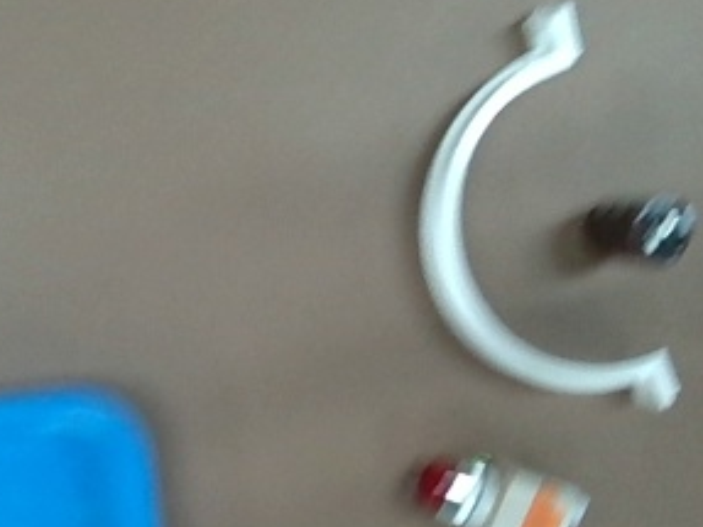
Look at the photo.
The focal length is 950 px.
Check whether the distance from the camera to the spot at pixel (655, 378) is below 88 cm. yes
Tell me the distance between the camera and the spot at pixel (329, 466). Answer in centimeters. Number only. 46.5
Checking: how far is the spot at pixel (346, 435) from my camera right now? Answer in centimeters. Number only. 46.6
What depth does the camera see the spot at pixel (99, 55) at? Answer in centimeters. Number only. 42.6
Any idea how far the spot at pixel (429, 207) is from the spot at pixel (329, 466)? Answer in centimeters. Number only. 13.4
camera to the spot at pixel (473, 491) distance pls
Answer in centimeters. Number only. 45.7
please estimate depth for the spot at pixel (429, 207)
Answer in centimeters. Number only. 45.7
